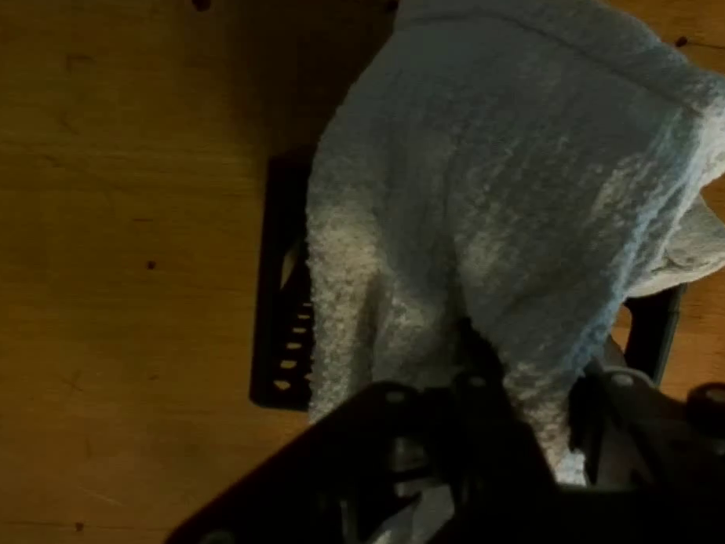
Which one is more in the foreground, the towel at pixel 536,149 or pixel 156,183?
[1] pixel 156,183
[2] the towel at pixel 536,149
2
